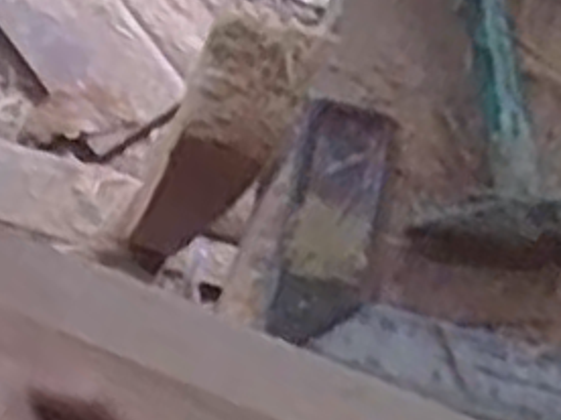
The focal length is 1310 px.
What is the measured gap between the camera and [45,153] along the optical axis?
4.391ft

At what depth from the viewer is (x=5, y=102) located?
1.345 meters

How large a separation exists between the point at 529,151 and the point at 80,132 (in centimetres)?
78.5

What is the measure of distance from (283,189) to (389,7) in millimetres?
106

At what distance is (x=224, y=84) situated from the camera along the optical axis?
641mm

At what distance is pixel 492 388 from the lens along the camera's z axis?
0.613 meters

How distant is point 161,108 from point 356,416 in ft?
2.841

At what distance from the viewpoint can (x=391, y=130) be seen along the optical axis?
0.624 m

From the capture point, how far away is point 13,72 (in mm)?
1347

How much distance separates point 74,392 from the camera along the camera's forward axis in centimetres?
47.4

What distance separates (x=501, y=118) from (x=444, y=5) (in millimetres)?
63

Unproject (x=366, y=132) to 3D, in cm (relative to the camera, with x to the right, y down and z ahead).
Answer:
(3.9, -3.6, 62.5)

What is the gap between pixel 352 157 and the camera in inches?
24.43

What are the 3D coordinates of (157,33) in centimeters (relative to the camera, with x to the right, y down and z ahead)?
(-12.8, -18.6, 138.3)

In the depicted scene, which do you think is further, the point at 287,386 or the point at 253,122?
the point at 253,122

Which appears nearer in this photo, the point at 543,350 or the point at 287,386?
the point at 287,386

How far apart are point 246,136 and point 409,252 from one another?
9.3cm

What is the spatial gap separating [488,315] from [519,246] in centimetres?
3.4

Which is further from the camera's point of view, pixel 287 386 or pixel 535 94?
pixel 535 94

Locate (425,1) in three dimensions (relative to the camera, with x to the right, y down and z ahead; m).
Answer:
(0.069, -0.101, 0.651)

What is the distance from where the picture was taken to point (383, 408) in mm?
540
